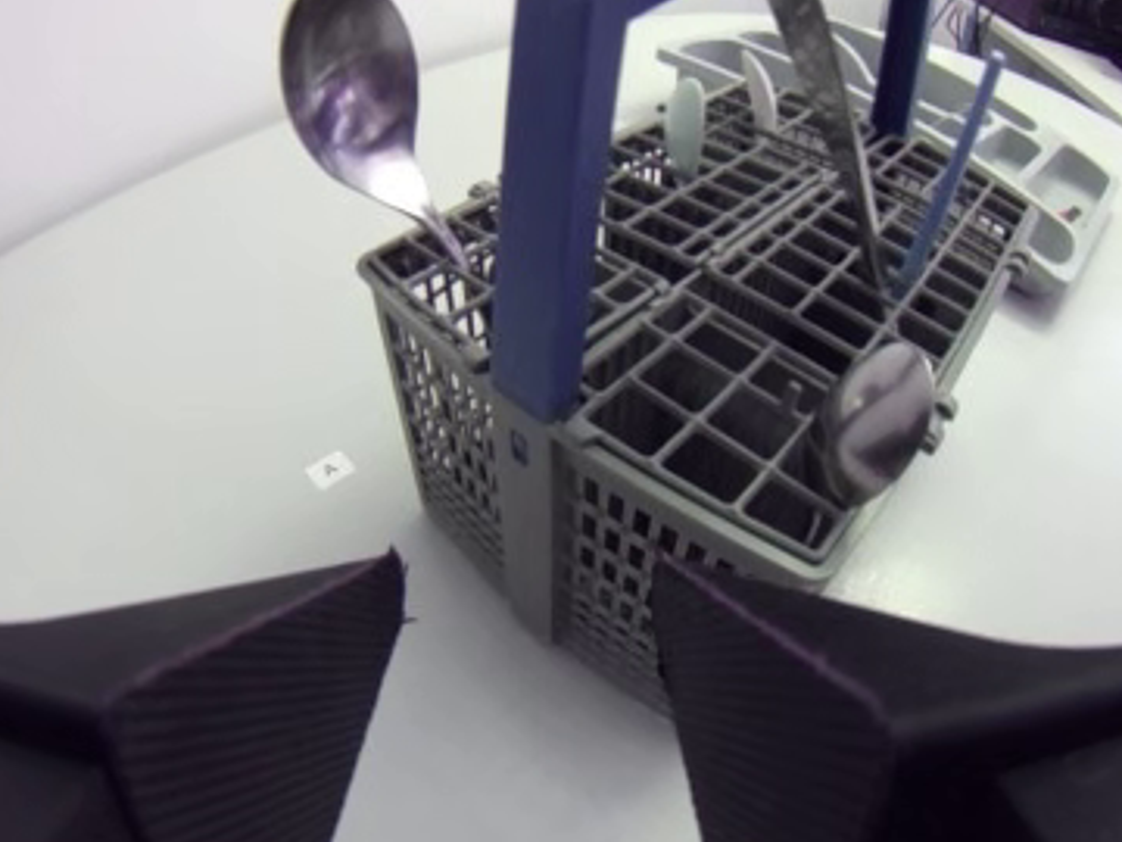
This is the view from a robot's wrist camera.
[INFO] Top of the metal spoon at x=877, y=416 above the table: 14 centimeters.
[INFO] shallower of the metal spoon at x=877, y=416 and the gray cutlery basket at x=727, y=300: The metal spoon.
